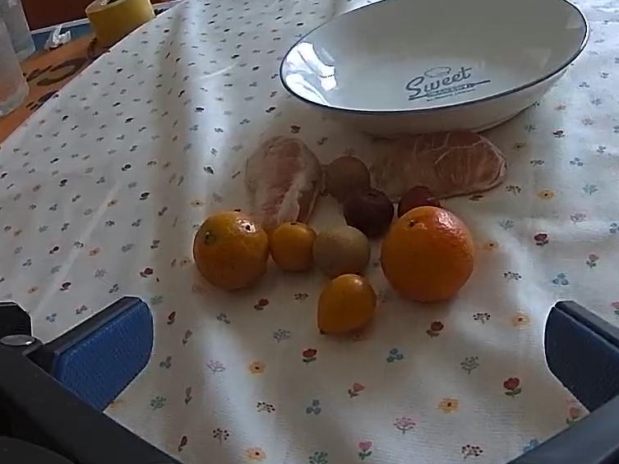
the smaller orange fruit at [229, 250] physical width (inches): 1.5
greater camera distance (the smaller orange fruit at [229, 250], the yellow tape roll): yellow tape roll
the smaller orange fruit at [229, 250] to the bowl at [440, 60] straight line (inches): 9.0
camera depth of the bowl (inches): 17.5
